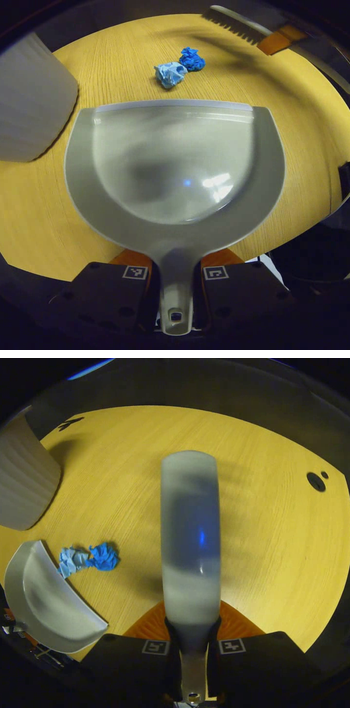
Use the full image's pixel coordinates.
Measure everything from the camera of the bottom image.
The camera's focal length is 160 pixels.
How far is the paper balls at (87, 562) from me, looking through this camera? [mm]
184 mm

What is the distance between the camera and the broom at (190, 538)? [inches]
3.4 in

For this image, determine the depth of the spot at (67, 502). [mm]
229 mm

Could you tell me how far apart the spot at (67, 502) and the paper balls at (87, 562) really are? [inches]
5.5 in

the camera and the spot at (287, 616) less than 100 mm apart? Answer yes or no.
no

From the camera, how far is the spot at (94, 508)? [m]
0.222 m

